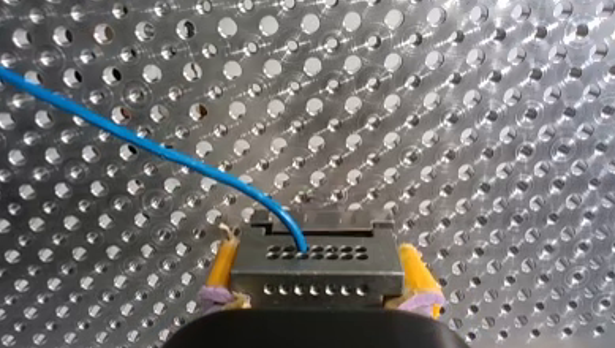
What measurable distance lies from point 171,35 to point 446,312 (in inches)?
9.01

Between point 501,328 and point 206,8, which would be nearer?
point 206,8

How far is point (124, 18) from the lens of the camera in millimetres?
242

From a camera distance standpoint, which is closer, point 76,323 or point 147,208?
point 147,208

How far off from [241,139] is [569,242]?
0.203 meters

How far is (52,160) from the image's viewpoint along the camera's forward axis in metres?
0.267

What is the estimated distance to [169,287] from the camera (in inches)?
11.41

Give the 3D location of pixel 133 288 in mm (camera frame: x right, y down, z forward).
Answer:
(-107, 70, 292)

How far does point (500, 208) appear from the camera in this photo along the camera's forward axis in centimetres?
27.6

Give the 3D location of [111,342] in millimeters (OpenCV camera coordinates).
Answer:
(-126, 108, 305)

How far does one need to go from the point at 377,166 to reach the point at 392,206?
0.092ft

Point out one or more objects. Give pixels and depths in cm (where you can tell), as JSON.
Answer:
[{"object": "black connector", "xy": [323, 279]}, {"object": "perforated table", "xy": [487, 103], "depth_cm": 25.5}]

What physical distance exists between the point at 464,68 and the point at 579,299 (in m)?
0.168

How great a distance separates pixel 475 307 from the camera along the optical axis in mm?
301

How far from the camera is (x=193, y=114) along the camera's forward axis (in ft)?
0.849

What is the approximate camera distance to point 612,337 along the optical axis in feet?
1.009

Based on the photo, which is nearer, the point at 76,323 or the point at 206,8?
the point at 206,8

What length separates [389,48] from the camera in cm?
24.6
